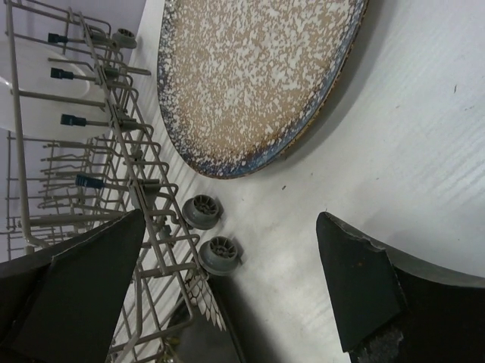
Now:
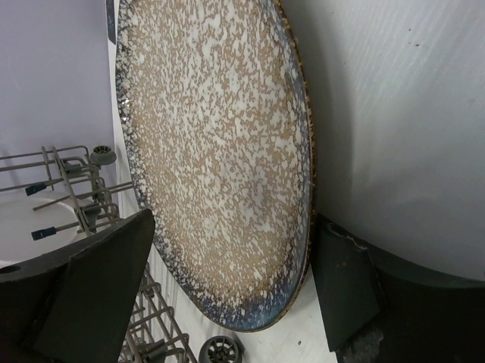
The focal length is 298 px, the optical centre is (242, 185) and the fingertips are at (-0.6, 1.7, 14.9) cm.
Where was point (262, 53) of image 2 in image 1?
out of view
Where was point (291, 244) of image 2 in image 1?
[315, 91]
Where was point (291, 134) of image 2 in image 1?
out of view
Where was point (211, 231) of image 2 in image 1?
[231, 100]
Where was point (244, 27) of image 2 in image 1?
out of view
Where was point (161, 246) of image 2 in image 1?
[169, 121]
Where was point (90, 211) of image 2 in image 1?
[109, 72]
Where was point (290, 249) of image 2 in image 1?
[313, 95]
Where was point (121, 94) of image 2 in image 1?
out of view
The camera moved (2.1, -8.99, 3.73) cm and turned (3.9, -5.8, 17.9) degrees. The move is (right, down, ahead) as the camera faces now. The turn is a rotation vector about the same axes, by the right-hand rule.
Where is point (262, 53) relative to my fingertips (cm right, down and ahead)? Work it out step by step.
In image 1: out of view, so can't triangulate
Estimated depth ~ 13.9 cm
Right of the camera = (x - centre x) * depth / focal length = (262 - 242) * 13.9 / 298 = 0.9 cm
Down from the camera = (y - centre y) * depth / focal length = (53 - 185) * 13.9 / 298 = -6.2 cm
From the fingertips = (right, down, depth) - fingertips = (0.9, -6.2, 13.9) - (-0.6, 1.7, 14.9) = (1.5, -7.9, -1.0) cm
Between the fingers? no
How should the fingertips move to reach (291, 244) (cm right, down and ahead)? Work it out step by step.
In image 1: (315, 91)
Lens distortion: small
Corrected for the turn = (315, 91) rotated by (-3.9, 5.8, -17.9) degrees = (316, 88)
Shift in y = 88 - 244 = -156 px
Pixels from centre = 88 - 185 = -97 px
Depth = (focal length * move down - pixels from centre * move ahead) / shift = (298 * (-8.99) - (-97) * 3.73) / (-156) = (-2679.02 - (-361.81)) / (-156) = -2317.21 / (-156) = 14.9 cm
Right of the camera = (x - centre x) * depth / focal length = (291 - 242) * 14.9 / 298 = 2.5 cm
Down from the camera = (y - centre y) * depth / focal length = (244 - 185) * 14.9 / 298 = 3.0 cm
From the fingertips = (right, down, depth) - fingertips = (2.5, 3.0, 14.9) - (-0.6, 1.7, 14.9) = (3.1, 1.3, 0.0) cm
Between the fingers? maybe
